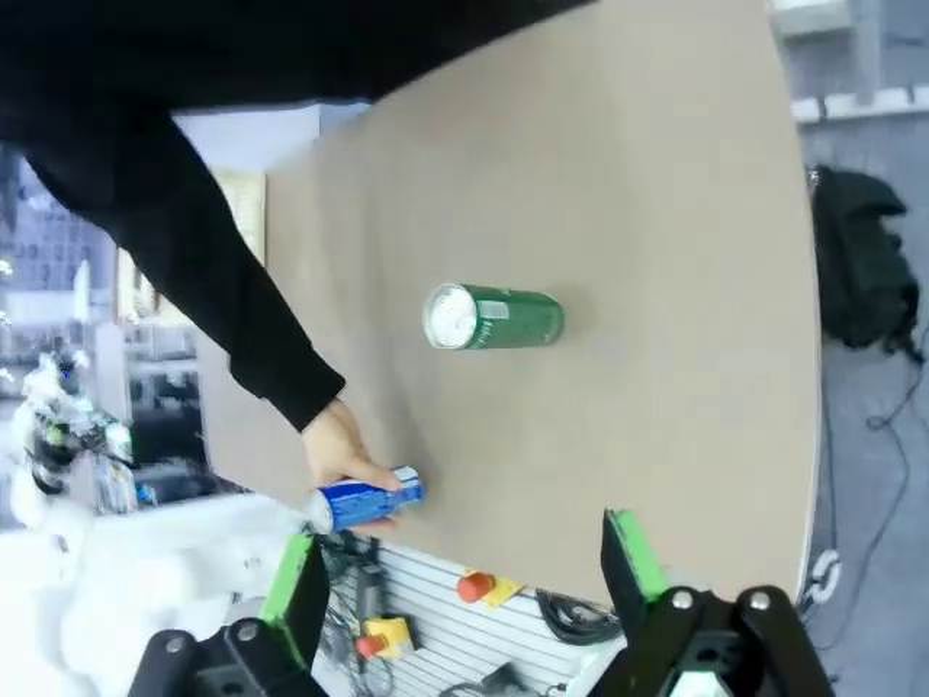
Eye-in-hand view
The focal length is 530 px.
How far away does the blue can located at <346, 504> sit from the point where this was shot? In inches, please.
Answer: 21.9 in
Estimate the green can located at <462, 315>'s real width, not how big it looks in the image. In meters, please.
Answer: 0.048 m
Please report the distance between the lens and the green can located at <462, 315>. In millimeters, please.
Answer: 396 mm
